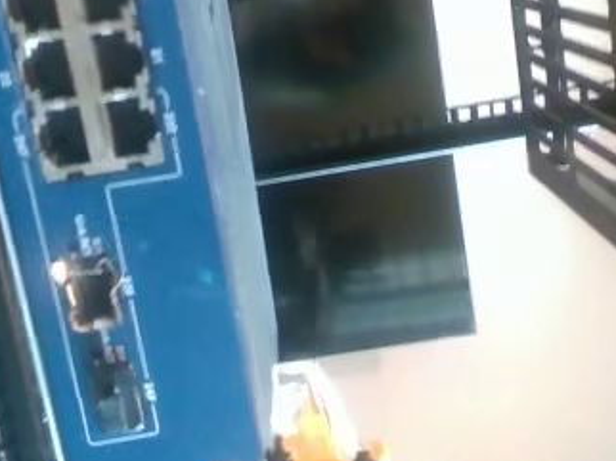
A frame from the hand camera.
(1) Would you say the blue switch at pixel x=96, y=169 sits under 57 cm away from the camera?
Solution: yes
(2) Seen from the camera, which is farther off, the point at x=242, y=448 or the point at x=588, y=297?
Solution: the point at x=588, y=297
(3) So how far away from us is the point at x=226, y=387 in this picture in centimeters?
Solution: about 26.3 cm
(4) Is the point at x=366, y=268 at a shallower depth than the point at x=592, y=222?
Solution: no
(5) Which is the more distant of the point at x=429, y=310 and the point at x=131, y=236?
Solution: the point at x=429, y=310
